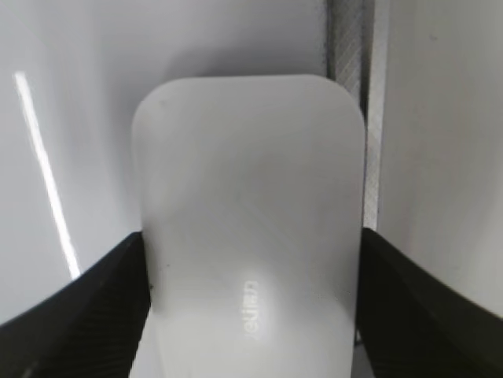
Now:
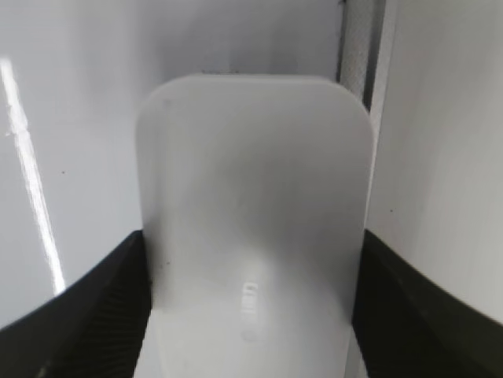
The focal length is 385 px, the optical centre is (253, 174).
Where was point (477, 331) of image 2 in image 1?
on the gripper
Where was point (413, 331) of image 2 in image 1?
on the gripper
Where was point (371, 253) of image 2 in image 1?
on the gripper
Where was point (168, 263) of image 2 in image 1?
moved
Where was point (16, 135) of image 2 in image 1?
out of view
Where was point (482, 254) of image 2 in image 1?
out of view
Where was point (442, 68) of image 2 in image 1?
out of view
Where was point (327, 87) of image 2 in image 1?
moved
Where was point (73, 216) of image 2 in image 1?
out of view
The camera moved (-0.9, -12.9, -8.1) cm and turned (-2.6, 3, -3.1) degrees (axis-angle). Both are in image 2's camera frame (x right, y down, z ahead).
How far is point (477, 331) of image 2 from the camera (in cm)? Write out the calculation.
In image 1: it moves with the camera, so can't triangulate
Depth by eye ≈ 7.0 cm
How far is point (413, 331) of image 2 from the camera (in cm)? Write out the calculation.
In image 1: it moves with the camera, so can't triangulate
Depth by eye ≈ 7.7 cm
